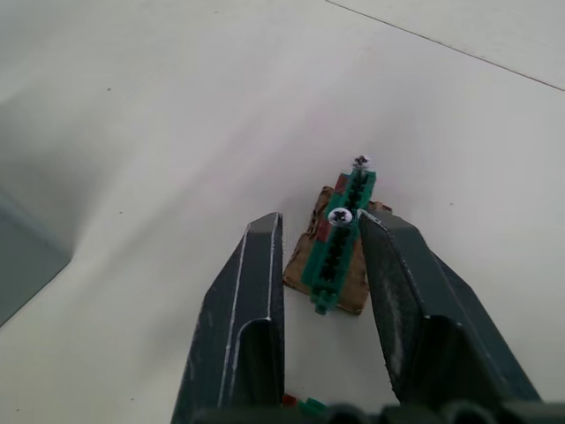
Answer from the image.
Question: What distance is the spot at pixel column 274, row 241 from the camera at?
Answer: 3.1 inches

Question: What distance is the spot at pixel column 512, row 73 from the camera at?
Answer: 6.4 inches

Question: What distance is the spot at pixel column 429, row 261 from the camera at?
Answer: 2.7 inches

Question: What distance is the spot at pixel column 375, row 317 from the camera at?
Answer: 3.3 inches

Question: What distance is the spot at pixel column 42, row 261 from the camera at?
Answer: 4.6 inches

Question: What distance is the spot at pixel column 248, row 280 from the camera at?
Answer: 2.7 inches

